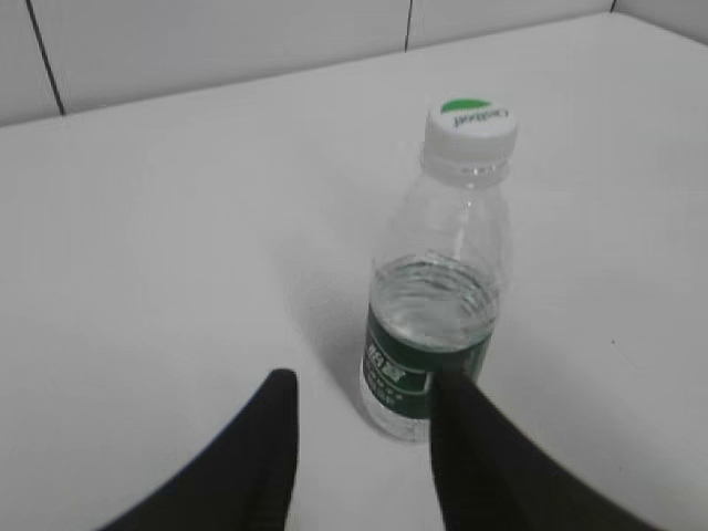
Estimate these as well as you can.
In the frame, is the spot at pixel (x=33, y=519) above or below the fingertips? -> Below
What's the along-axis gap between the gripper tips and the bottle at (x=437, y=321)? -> About 105 mm
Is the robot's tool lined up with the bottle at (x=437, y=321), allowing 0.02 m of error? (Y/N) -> N
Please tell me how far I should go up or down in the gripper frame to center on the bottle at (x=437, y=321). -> 36 mm down
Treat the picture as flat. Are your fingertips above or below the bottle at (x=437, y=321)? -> Below
